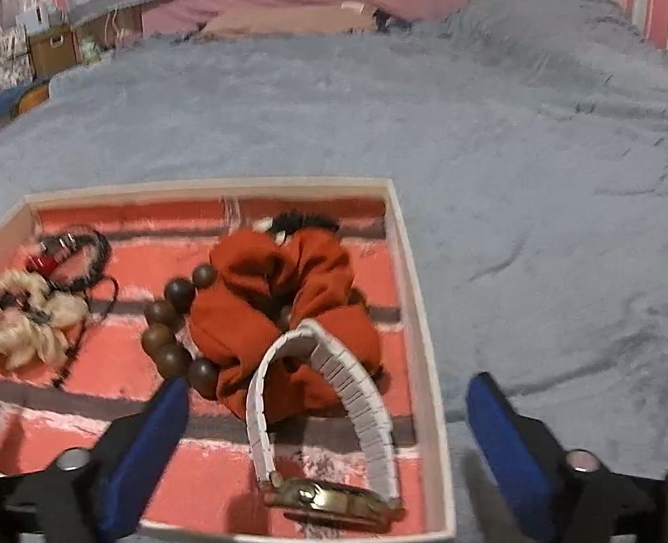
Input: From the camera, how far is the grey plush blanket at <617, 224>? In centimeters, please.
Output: That's 29.1 centimeters.
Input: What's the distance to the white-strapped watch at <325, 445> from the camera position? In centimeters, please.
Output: Depth: 16.9 centimeters.
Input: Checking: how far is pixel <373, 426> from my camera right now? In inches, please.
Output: About 5.6 inches from the camera.
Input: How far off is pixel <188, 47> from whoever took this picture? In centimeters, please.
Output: Approximately 110.7 centimeters.
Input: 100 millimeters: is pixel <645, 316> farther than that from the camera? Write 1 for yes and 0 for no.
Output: 1
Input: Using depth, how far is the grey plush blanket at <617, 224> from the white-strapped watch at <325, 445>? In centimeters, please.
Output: About 30.7 centimeters apart.
